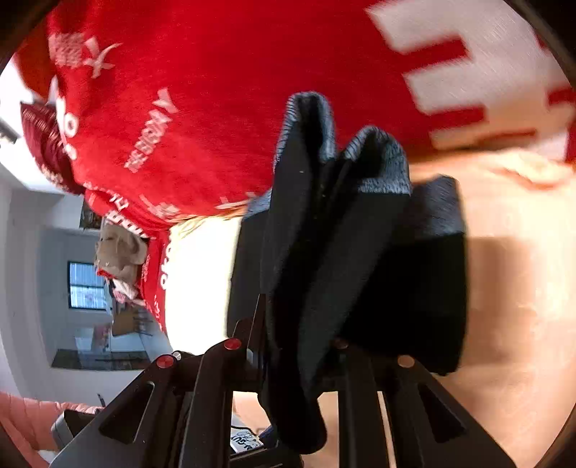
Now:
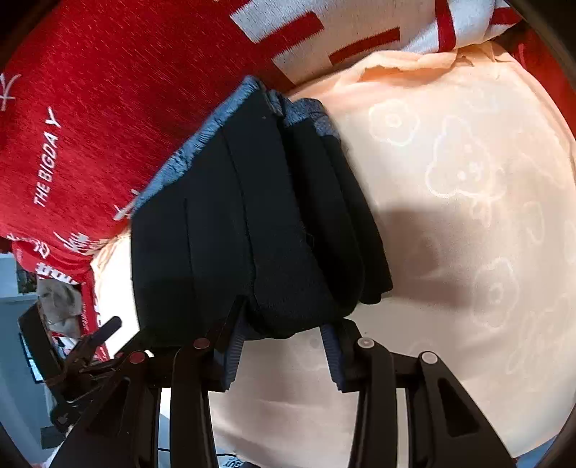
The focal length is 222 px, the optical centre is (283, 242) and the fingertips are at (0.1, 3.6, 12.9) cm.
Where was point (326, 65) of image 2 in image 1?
[469, 143]
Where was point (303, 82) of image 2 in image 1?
[445, 151]
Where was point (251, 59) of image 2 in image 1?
[414, 124]
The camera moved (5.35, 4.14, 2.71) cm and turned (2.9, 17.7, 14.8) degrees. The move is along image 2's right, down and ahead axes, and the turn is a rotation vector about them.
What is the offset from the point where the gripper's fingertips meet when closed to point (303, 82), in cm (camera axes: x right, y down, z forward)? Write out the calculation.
Same point in image 1: (445, 151)
Lens distortion: large, but it has little effect on this depth
With the camera's turn undone = (445, 151) rotated by (-2.9, -17.7, -14.8) degrees = (334, 151)
Parallax in y = 151 - 82 = 69 px
Pixels from centre = 151 - 242 = -91 px
Depth = (focal length * move down - pixels from centre * move ahead) / parallax = (222 * 4.14 - (-91) * 2.71) / 69 = (919.08 - (-246.61)) / 69 = 1165.69 / 69 = 16.9 cm
Right of the camera: about 2.0 cm
Down from the camera: about -15.1 cm
Offset = (right, down, depth) - fingertips = (2.0, -15.1, 16.9) - (0.1, 3.6, 12.9) = (1.9, -18.7, 4.0) cm
Between the fingers? no
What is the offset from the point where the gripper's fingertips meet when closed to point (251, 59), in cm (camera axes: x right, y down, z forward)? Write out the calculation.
Same point in image 1: (414, 124)
Lens distortion: too large to triangulate
Estimated depth: about 12.8 cm
Right of the camera: about -2.5 cm
Down from the camera: about -14.3 cm
Offset = (right, down, depth) - fingertips = (-2.5, -14.3, 12.8) - (0.1, 3.6, 12.9) = (-2.6, -17.9, -0.1) cm
Between the fingers? no
